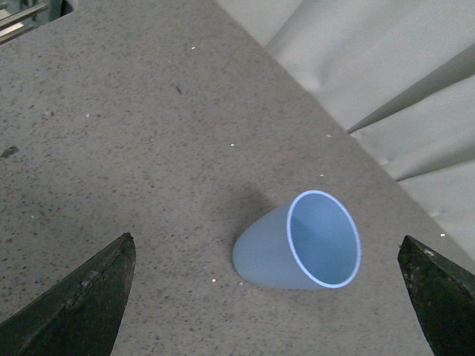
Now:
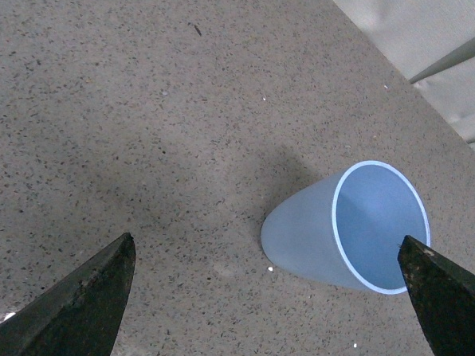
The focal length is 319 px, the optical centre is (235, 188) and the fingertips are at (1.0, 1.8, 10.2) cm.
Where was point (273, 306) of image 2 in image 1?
[244, 315]
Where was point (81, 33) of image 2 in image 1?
[87, 91]
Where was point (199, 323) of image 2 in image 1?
[183, 330]
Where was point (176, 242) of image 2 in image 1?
[163, 260]
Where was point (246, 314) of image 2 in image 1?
[222, 322]
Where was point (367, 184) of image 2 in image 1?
[312, 209]
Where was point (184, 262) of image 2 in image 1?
[170, 277]
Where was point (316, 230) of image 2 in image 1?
[276, 246]
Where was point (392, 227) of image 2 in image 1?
[334, 243]
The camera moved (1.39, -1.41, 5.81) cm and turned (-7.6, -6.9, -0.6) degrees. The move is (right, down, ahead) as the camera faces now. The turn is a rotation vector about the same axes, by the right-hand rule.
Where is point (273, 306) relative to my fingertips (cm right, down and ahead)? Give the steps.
In image 1: (244, 315)
Lens distortion: small
With the camera's turn undone = (244, 315) rotated by (7.6, 6.9, 0.6) degrees = (281, 269)
Parallax in y = 269 − 306 = -37 px
Pixels from centre = 269 − 188 = 81 px
Depth = (focal length × move down − pixels from centre × move ahead) / parallax = (319 × (-1.41) − 81 × 5.81) / (-37) = (-449.79 − 470.61) / (-37) = -920.4 / (-37) = 24.9 cm
Right of the camera = (x − centre x) × depth / focal length = (273 − 235) × 24.9 / 319 = 3.0 cm
Down from the camera = (y − centre y) × depth / focal length = (306 − 188) × 24.9 / 319 = 9.2 cm
From the fingertips = (right, down, depth) − fingertips = (3.0, 9.2, 24.9) − (1.0, 1.8, 10.2) = (2.0, 7.4, 14.7) cm
Would closing now pinch that exact spot? no
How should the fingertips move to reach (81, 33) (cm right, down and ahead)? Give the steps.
In image 1: (87, 91)
Lens distortion: small
With the camera's turn undone = (87, 91) rotated by (7.6, 6.9, 0.6) degrees = (127, 47)
Parallax in x = 127 − 81 = 46 px
Pixels from centre = 127 − 235 = -108 px
Depth = (focal length × move right − pixels from centre × move ahead) / parallax = (319 × 1.39 − (-108) × 5.81) / 46 = (443.41 − (-627.48)) / 46 = 1070.89 / 46 = 23.3 cm
Right of the camera ≈ -11.4 cm
Down from the camera ≈ -11.5 cm
From the fingertips = (right, down, depth) − fingertips = (-11.4, -11.5, 23.3) − (1.0, 1.8, 10.2) = (-12.4, -13.3, 13.1) cm
Would closing now pinch that exact spot? no
